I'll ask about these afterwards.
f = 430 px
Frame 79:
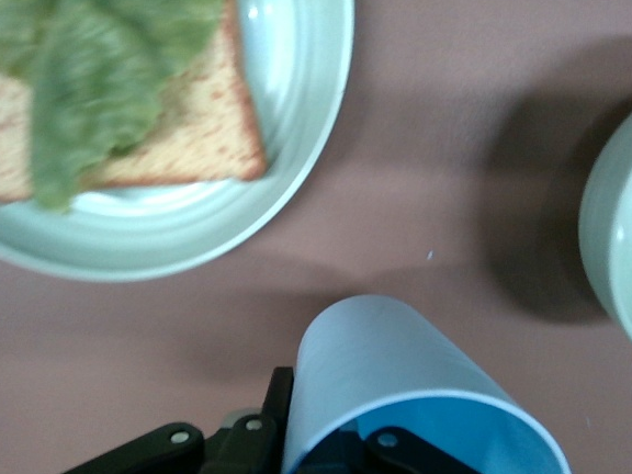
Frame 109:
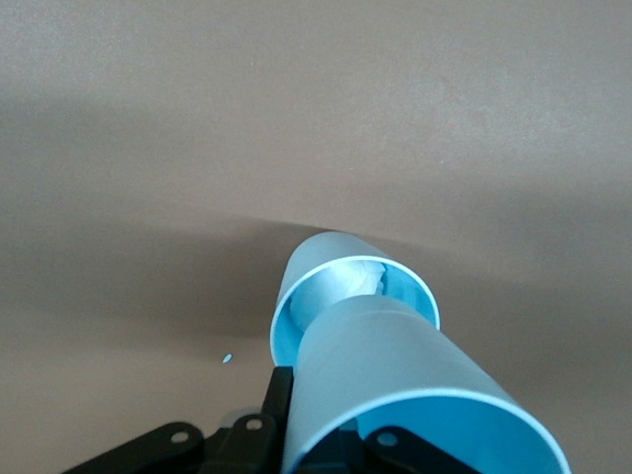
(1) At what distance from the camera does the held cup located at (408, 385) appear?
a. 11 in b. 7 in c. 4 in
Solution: c
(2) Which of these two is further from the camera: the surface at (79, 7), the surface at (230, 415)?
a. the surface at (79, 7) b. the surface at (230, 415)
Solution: b
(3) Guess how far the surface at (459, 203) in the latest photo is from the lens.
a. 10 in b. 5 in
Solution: a
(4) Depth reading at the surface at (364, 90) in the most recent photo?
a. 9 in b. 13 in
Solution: a
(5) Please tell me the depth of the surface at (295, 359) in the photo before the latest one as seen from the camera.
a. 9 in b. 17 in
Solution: a
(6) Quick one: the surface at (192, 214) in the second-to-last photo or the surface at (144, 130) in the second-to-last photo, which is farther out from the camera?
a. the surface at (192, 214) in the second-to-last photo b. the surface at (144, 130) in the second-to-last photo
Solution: a
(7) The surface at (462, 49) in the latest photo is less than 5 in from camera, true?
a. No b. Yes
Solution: a
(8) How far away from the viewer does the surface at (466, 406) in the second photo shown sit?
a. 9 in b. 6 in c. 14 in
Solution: b
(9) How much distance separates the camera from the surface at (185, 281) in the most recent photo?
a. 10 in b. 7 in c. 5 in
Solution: a
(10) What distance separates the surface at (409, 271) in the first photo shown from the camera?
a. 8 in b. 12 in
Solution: a
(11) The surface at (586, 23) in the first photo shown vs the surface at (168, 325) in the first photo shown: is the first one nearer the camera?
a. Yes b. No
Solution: a
